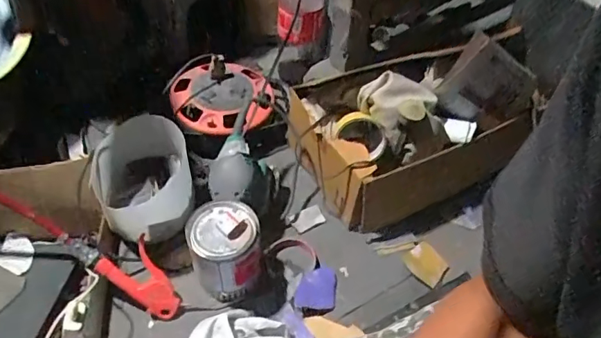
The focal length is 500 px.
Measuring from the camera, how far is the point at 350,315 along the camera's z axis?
78.6 cm

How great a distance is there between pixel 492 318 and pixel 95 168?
0.598 meters

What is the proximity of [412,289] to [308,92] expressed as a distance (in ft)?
1.247

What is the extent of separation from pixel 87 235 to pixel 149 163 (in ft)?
0.503

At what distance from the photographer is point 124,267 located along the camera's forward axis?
80.0cm

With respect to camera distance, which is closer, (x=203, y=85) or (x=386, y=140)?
(x=386, y=140)

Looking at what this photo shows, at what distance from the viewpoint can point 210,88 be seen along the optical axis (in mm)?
973

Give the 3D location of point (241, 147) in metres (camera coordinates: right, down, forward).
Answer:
(-0.094, -0.034, 0.802)

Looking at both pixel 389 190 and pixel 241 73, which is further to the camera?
pixel 241 73

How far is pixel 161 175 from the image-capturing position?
88.1cm

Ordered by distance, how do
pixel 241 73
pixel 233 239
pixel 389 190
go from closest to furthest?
pixel 233 239
pixel 389 190
pixel 241 73

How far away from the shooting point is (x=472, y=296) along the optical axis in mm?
384

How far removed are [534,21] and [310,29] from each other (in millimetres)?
426

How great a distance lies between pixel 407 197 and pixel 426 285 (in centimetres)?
15.2

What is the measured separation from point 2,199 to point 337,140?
0.527 metres

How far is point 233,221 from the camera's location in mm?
710

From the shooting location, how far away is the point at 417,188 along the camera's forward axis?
34.23 inches

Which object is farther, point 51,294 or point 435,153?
point 435,153

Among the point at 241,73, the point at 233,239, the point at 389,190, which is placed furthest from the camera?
the point at 241,73

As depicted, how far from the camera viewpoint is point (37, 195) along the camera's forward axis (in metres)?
0.775

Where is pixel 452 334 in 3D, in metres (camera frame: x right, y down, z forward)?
(0.109, 0.119, 0.360)

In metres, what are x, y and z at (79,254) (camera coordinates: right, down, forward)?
(-0.331, 0.128, 0.752)

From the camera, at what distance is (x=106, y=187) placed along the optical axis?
834 millimetres
